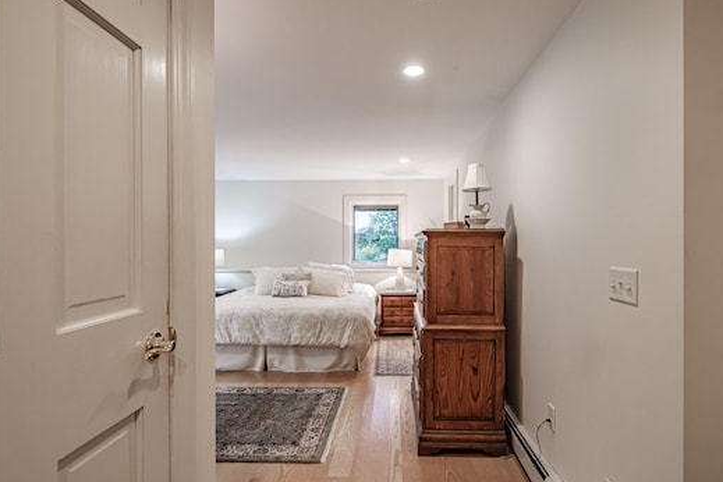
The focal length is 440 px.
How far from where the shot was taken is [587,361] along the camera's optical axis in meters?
1.75

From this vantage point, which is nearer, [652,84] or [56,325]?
[56,325]

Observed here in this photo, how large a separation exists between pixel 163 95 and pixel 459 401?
2292 mm

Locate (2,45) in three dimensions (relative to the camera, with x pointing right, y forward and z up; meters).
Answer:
(-0.54, 0.70, 0.29)

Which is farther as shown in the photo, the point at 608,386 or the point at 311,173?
the point at 311,173

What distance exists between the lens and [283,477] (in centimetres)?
239

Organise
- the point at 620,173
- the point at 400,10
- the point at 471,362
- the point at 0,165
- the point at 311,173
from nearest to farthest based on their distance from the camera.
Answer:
the point at 0,165 < the point at 620,173 < the point at 400,10 < the point at 471,362 < the point at 311,173

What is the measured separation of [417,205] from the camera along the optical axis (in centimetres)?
674

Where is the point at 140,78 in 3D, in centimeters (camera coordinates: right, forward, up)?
(-51, 105, 37)

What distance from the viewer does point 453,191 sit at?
568cm

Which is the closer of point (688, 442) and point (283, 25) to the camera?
point (688, 442)

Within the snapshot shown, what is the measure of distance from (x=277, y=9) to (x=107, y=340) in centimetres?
159

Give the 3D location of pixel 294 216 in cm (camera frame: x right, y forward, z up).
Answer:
(-103, 695, 38)

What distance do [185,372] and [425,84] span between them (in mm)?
2293

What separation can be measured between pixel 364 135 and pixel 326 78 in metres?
1.44

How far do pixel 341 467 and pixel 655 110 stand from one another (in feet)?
7.51

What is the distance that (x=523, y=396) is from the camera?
263 cm

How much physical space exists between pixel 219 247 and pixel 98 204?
6353 mm

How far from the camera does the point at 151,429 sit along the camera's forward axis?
1.07 meters

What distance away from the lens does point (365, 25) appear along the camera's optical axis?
2074 millimetres

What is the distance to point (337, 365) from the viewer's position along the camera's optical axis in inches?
171

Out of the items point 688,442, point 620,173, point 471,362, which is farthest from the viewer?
point 471,362

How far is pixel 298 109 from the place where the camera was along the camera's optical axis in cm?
339
